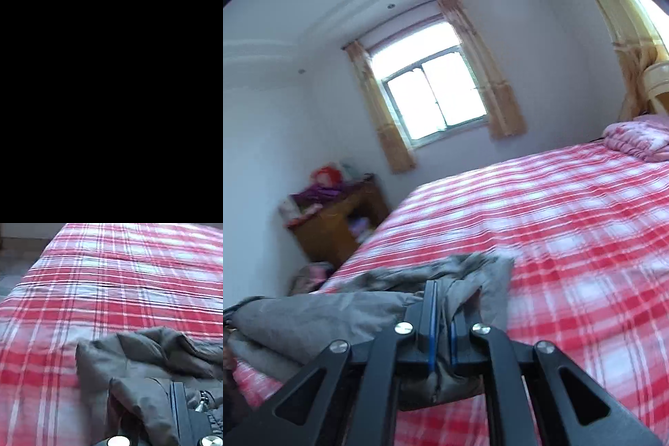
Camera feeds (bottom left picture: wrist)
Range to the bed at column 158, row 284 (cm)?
64.9 centimetres
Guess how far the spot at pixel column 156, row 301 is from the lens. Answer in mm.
580 millimetres
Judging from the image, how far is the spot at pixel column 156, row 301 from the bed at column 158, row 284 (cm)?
8.8 centimetres
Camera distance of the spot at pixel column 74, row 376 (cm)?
38.1 centimetres
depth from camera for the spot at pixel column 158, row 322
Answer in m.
0.516 metres
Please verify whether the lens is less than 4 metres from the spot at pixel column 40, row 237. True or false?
true
